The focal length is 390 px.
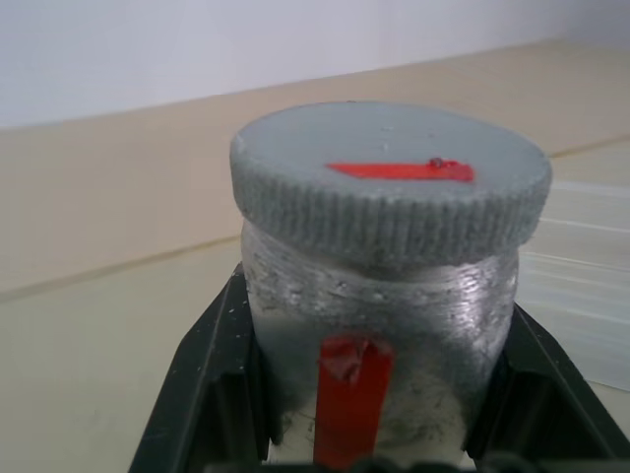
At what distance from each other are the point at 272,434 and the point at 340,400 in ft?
0.07

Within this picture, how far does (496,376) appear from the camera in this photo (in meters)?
0.06

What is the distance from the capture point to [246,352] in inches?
2.37

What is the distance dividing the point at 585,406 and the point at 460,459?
0.078 ft

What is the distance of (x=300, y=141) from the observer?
6.0cm

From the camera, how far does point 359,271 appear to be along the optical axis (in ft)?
0.17

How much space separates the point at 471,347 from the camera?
0.06m

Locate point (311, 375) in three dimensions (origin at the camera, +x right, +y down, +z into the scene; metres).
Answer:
(-0.001, 0.021, 0.059)

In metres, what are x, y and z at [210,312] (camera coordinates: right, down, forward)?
(-0.019, 0.013, 0.069)

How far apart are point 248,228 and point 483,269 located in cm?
3.5

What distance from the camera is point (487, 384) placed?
0.207 ft

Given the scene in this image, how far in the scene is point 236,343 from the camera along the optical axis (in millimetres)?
62

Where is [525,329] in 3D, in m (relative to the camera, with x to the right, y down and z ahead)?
(0.037, 0.016, 0.068)

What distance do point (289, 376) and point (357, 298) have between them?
19 millimetres

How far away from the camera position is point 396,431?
6.1 centimetres

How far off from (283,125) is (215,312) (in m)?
0.04

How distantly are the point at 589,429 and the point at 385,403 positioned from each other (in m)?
0.03

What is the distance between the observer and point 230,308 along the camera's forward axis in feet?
0.23
